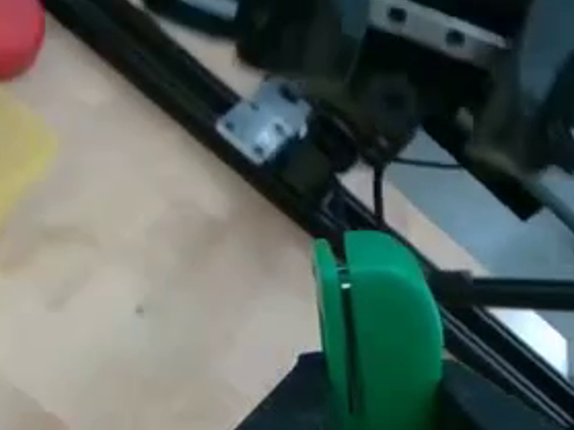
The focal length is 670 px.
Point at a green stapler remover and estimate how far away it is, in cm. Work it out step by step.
Pixel: (375, 369)
Edges: (329, 373), (441, 360)
Size in the image = sqrt((441 - 329)^2 + (373 - 360)^2) = 113 px
Real size ≈ 1.6 cm
Depth = focal length * real size / size in the image = 670 * 1.6 / 113 = 9.5 cm
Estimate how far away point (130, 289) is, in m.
0.422
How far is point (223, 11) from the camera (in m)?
0.218
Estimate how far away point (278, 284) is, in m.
0.513
